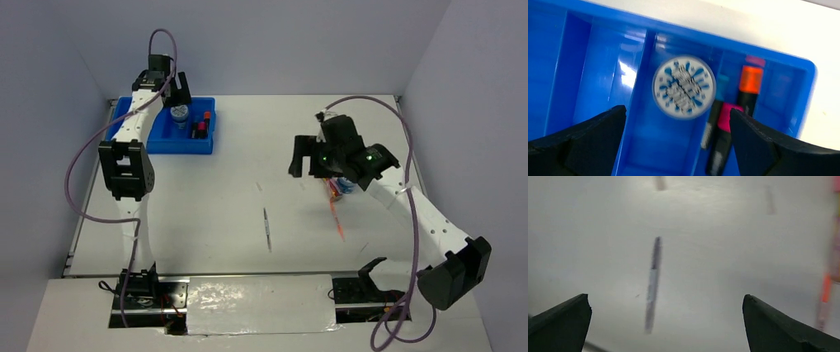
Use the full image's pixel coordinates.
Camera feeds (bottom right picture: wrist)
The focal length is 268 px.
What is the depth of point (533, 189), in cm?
43.0
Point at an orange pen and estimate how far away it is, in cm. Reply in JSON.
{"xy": [824, 303], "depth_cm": 31.1}
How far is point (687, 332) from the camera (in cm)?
37.9
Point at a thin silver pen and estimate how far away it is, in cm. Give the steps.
Pixel: (652, 284)
Opposite edges: (647, 333), (659, 237)
Apparent span = √((659 - 647)² + (333 - 237)²) = 97 px
Real span ≈ 14.5 cm
Depth = focal length × real span / apparent span = 268 × 14.5 / 97 = 40.1 cm
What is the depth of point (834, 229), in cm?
27.3
